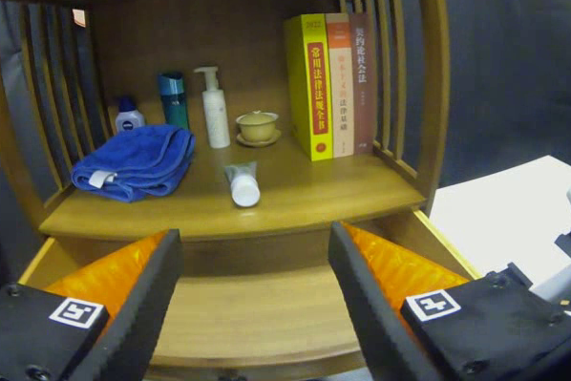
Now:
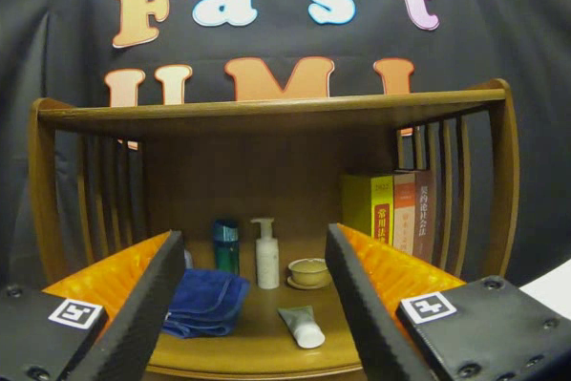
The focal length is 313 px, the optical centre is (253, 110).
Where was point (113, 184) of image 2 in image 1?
[59, 51]
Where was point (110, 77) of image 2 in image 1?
out of view
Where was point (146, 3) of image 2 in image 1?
out of view
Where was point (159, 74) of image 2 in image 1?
out of view
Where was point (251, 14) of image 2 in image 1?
out of view
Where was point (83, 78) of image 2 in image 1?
out of view
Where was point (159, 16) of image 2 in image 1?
out of view
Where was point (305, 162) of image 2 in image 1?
[244, 18]
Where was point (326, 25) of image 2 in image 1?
out of view
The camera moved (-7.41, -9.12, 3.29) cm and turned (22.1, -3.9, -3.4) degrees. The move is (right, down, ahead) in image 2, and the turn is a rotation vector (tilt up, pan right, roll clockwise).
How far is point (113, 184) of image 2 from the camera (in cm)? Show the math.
Match in image 1: (59, 51)
Lens distortion: too large to triangulate
Depth ~ 47.2 cm
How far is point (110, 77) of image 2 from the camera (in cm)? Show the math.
Match in image 1: out of view, so can't triangulate
Depth ~ 97.1 cm
